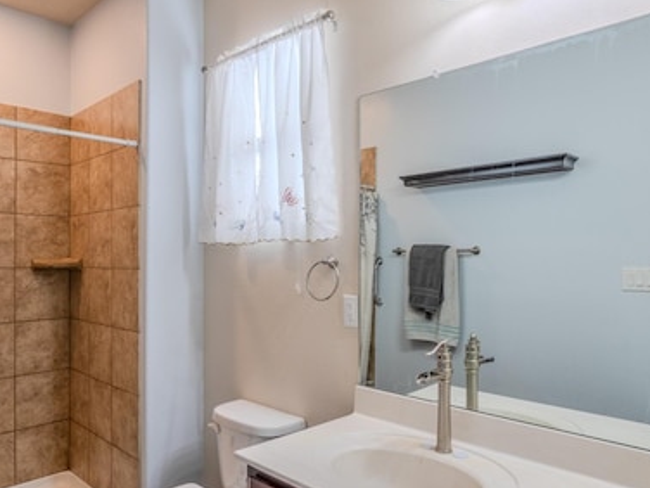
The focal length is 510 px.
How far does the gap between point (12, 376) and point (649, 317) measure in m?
3.06

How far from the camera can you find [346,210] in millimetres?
1912

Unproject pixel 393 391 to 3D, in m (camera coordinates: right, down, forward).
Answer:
(0.23, 0.51, 1.73)

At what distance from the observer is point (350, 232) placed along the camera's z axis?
1.91m

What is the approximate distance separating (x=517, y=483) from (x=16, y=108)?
3.09m

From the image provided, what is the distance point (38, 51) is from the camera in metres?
2.99

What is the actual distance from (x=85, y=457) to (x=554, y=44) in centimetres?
303

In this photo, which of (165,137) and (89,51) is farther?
(89,51)

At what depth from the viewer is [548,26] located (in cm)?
141

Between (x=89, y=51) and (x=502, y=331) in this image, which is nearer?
(x=502, y=331)

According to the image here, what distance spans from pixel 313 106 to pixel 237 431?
133 cm

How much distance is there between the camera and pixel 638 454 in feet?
3.88

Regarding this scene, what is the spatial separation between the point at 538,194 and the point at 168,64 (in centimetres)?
184

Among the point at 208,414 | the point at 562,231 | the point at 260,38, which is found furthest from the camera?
the point at 208,414

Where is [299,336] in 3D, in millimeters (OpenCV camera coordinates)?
(-103, 383, 2091)

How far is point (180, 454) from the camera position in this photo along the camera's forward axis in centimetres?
246

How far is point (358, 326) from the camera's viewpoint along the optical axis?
1856 mm

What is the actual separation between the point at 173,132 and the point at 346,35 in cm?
100

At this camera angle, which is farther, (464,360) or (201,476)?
(201,476)

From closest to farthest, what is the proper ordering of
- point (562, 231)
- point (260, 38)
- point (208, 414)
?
point (562, 231)
point (260, 38)
point (208, 414)

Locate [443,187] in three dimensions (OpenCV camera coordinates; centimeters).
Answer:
(38, -18, 164)

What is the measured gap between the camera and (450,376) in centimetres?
144

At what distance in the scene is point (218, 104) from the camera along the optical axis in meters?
2.30
